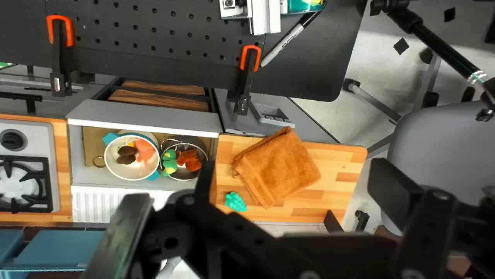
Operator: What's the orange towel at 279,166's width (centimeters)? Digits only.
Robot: 17.8
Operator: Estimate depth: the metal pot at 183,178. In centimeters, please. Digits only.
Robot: 74.7
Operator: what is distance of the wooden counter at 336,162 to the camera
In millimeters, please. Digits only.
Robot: 736
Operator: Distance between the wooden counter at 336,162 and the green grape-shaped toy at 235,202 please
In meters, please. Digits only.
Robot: 0.280
